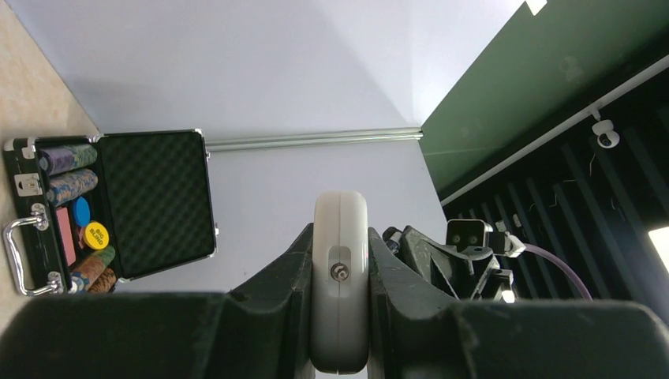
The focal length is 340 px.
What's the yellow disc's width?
Approximately 42 mm

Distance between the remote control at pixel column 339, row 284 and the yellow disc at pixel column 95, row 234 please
Approximately 677 mm

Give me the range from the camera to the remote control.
Approximately 95 mm

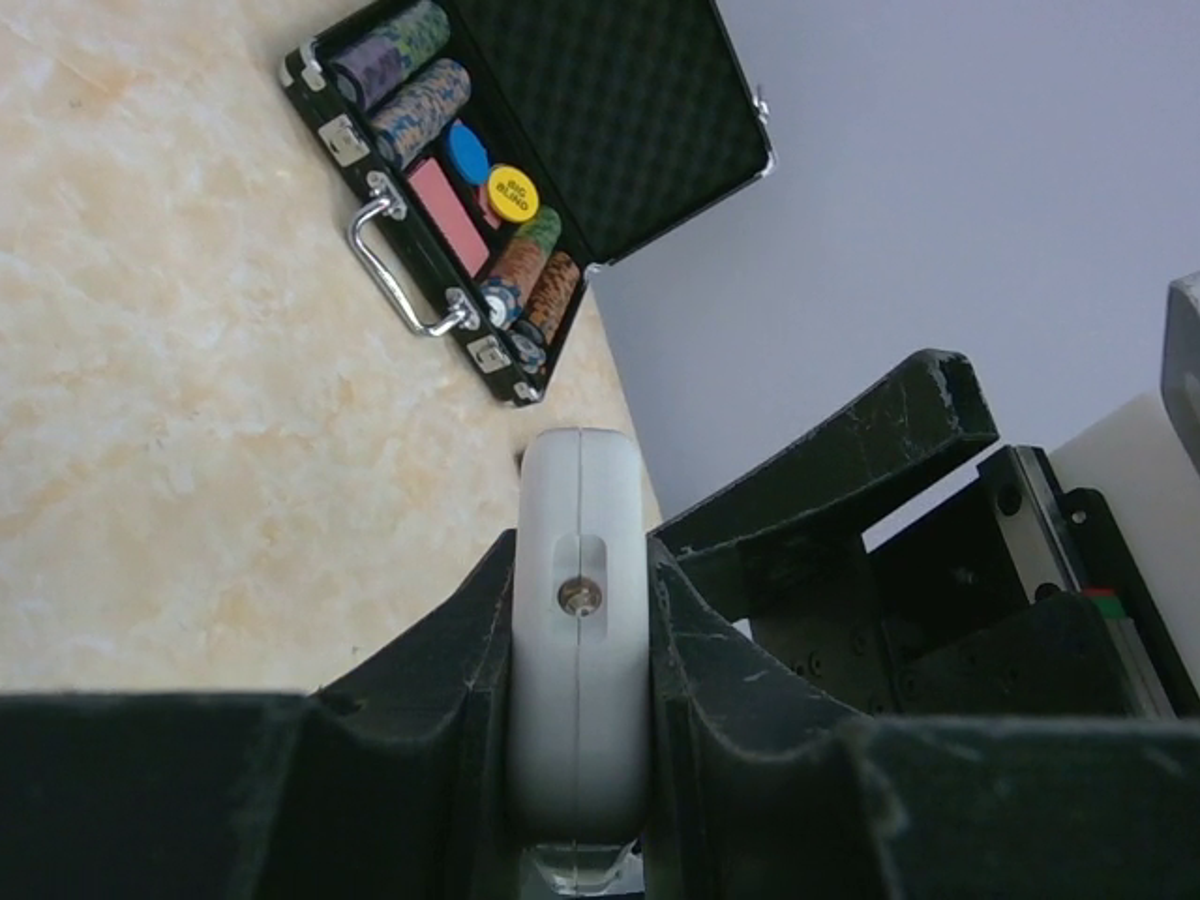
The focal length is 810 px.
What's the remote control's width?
Approximately 16 mm

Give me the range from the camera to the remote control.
Approximately 96 mm

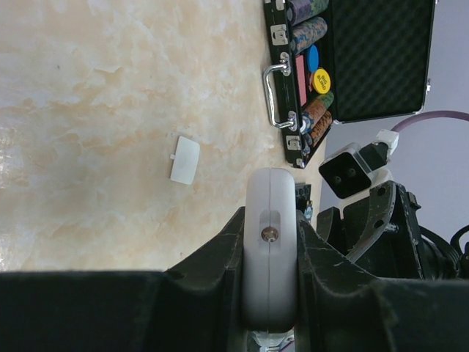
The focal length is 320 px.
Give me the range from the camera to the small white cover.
Approximately 352 mm

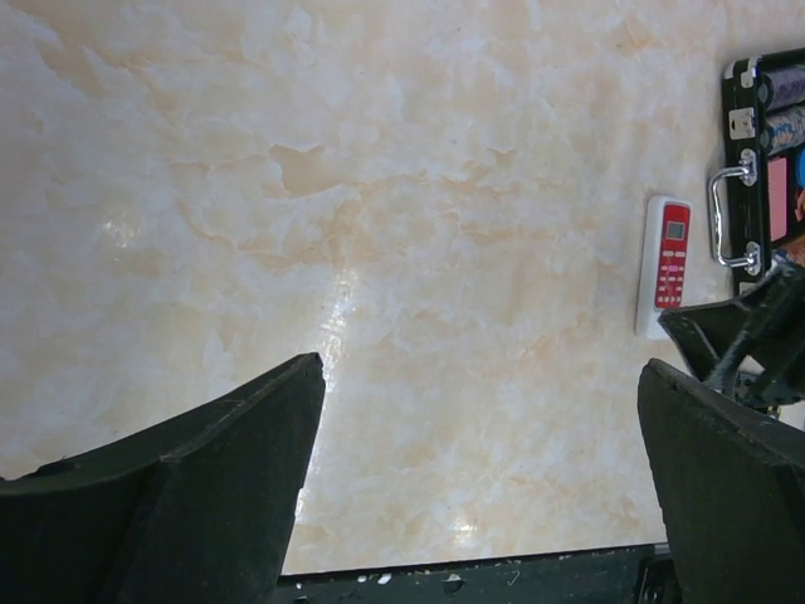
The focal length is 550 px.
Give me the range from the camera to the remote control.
Approximately 505 mm

